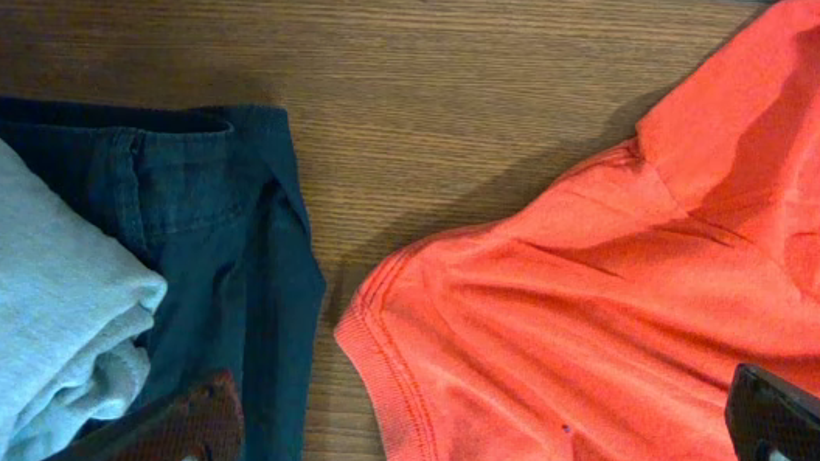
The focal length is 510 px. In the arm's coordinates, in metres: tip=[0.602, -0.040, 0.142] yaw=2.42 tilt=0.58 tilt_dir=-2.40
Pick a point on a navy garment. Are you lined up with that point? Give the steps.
Navy garment: pixel (177, 177)
Going straight down, the gripper lands at: (463, 324)
Gap right in the image: about -0.109 m
Gap up in the image: about 0.057 m
Image right, in the arm's axes = (cos(yaw), sin(yaw)) = (cos(2.42), sin(2.42)) = (-0.751, 0.661)
Image up, in the arm's axes = (-sin(yaw), cos(yaw)) = (-0.661, -0.751)
Move = gap right * image right + gap up * image up = -0.109 * (-0.751, 0.661) + 0.057 * (-0.661, -0.751) = (0.044, -0.115) m
Target = tip + move = (0.602, -0.040) + (0.044, -0.115) = (0.646, -0.155) m
Distance to move = sqrt(0.044^2 + (-0.115)^2) = 0.123 m
Lined up (within 0.02 m)? 0.123 >= 0.02, so no
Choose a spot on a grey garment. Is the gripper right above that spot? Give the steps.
Grey garment: pixel (76, 294)
Going straight down, the gripper lands at: (463, 324)
Gap right in the image: about -0.122 m
Gap up in the image: about 0.015 m
Image right, in the arm's axes = (cos(yaw), sin(yaw)) = (cos(2.42), sin(2.42)) = (-0.751, 0.661)
Image up, in the arm's axes = (-sin(yaw), cos(yaw)) = (-0.661, -0.751)
Move = gap right * image right + gap up * image up = -0.122 * (-0.751, 0.661) + 0.015 * (-0.661, -0.751) = (0.082, -0.092) m
Target = tip + move = (0.602, -0.040) + (0.082, -0.092) = (0.684, -0.132) m
Distance to move = sqrt(0.082^2 + (-0.092)^2) = 0.123 m
Lined up (within 0.02 m)? 0.123 >= 0.02, so no
